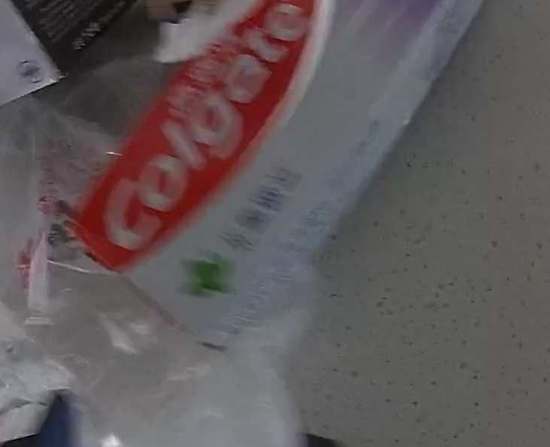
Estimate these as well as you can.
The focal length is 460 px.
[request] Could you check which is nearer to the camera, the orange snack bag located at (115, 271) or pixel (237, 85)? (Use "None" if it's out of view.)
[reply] None
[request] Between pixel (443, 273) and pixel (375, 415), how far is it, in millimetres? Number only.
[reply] 44
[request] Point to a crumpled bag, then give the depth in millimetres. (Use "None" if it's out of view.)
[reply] (174, 440), 130 mm
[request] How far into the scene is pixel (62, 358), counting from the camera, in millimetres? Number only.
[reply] 146
